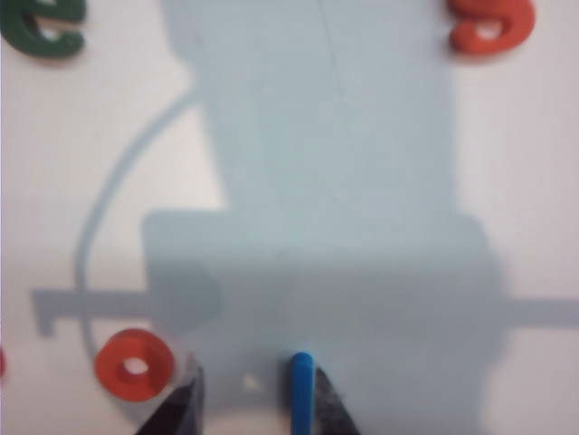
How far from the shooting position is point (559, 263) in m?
0.129

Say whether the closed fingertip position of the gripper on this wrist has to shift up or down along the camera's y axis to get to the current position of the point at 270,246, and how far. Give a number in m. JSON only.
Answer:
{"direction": "up", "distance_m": 0.028}

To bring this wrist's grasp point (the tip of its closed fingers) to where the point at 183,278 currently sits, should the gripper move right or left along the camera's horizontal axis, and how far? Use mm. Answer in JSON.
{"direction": "left", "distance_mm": 27}

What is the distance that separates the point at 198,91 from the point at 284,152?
29 millimetres

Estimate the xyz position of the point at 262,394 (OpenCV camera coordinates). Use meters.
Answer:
(-0.011, 0.063, 0.145)

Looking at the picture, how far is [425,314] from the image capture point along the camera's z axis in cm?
13.5

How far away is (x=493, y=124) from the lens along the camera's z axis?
0.117 meters

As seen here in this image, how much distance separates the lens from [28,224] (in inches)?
5.06

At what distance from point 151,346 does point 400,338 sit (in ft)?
0.272

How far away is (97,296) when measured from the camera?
0.135 meters

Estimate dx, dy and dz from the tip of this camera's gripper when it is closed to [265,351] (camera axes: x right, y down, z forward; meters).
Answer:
(-0.001, 0.009, 0.044)

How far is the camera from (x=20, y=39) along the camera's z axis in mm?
108

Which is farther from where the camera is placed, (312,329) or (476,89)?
(312,329)

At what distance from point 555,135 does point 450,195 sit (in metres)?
0.033

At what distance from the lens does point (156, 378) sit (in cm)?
14.1

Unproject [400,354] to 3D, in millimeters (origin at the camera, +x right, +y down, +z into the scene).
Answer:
(36, 47, 139)

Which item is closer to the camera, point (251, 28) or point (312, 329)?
point (251, 28)

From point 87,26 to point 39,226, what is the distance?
6.2 cm

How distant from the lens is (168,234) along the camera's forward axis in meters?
0.129

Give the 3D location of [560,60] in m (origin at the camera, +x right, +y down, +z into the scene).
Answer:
(0.072, -0.042, 0.112)

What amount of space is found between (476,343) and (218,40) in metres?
0.124

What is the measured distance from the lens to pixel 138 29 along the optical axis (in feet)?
0.366

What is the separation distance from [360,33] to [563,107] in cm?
6.0

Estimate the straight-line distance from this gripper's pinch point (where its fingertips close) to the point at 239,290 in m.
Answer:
0.041

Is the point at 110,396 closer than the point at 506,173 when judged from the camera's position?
No
